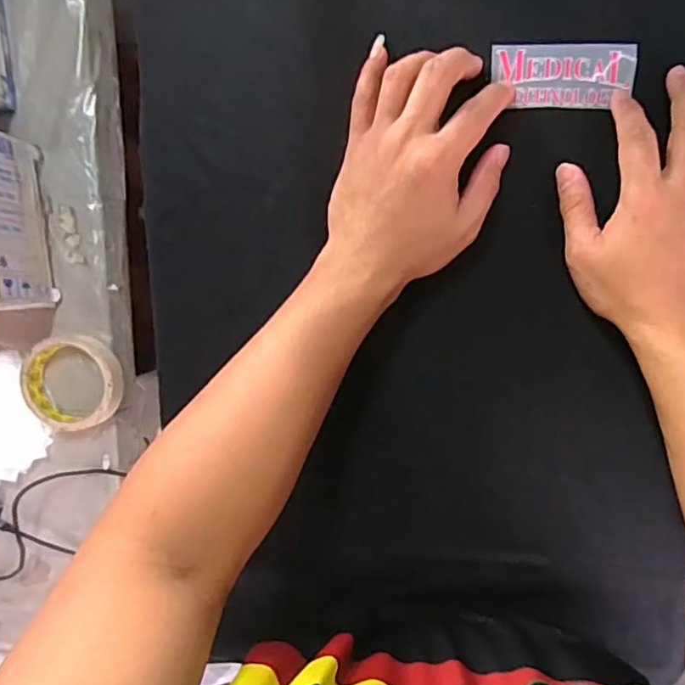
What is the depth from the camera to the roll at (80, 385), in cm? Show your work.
Opposite edges: (20, 384), (124, 384)
Actual size across the line of sight ≈ 10.4 cm
Size in pixels = 124 - 20 = 104 px
Focal length ≈ 550 px
Depth = focal length * actual size / size in pixels = 550 * 10.4 / 104 = 55.0 cm
